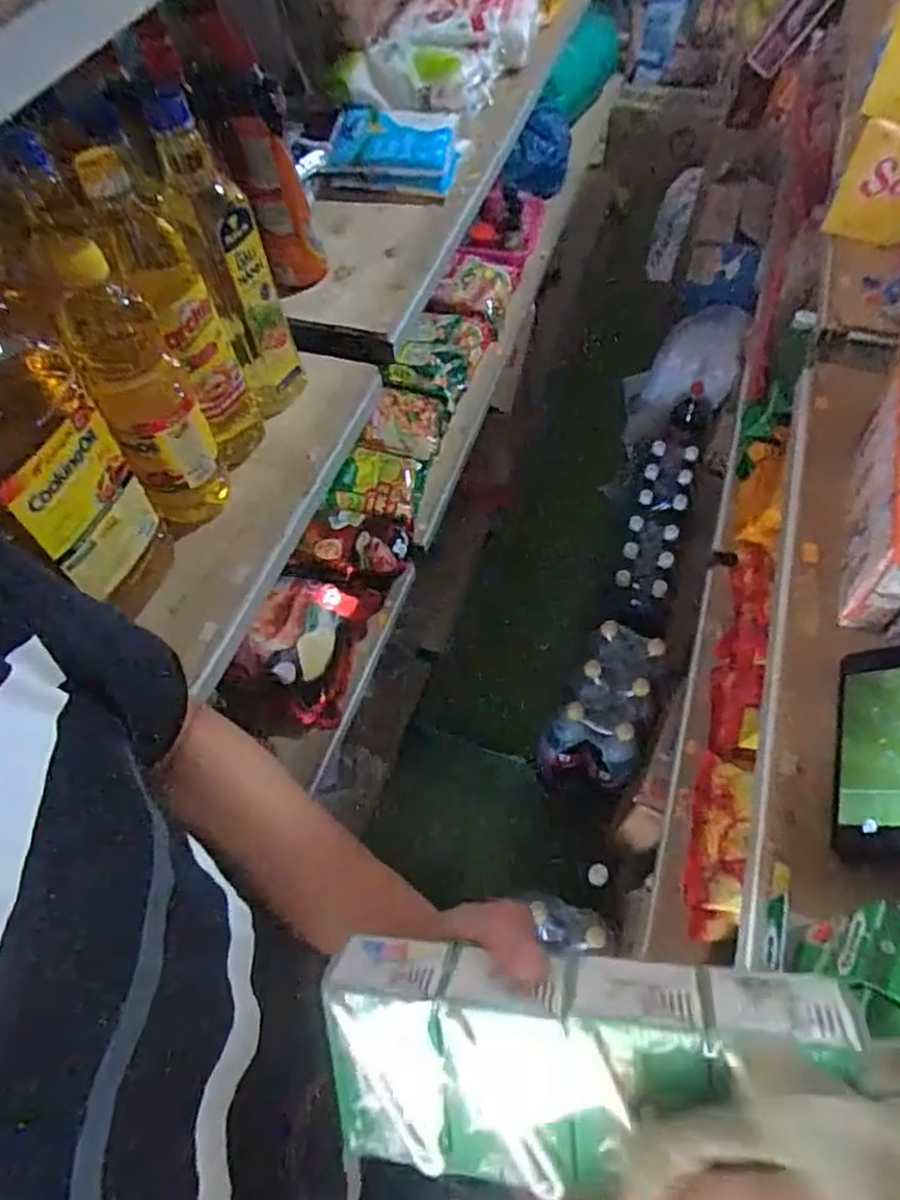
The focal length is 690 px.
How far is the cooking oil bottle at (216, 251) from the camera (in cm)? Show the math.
Edges: (153, 91), (297, 397)
Physical span: about 32.3 cm
Span in the image = sqrt((297 - 153)^2 + (397 - 91)^2) = 338 px
Distance from the camera = focal length * physical span / span in the image = 690 * 32.3 / 338 = 65.9 cm
